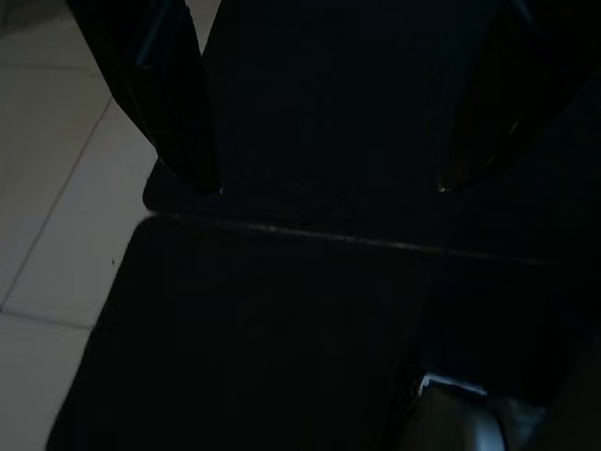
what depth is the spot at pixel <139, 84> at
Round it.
7 cm.

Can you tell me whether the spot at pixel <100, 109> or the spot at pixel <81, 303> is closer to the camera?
The spot at pixel <81, 303>.

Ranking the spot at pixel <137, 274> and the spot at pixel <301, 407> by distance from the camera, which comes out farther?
The spot at pixel <137, 274>.

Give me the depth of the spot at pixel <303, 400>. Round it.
52 cm.

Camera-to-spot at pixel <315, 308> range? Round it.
56 cm.

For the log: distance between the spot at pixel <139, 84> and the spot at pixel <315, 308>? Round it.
51 cm.

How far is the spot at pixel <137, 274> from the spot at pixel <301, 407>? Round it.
34 cm.

